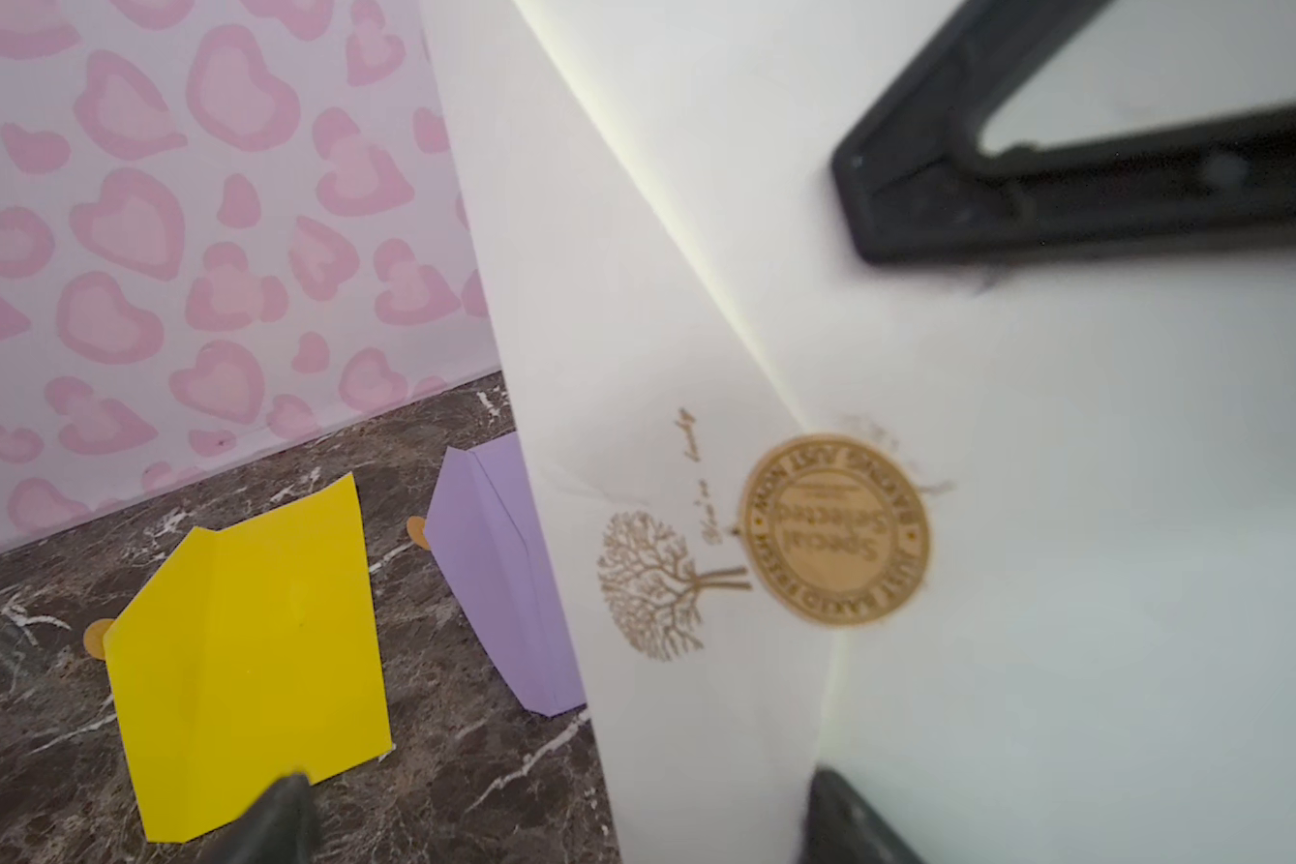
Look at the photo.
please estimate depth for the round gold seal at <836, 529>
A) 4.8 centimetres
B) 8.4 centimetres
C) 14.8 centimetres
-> B)
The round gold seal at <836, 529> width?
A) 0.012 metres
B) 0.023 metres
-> B)
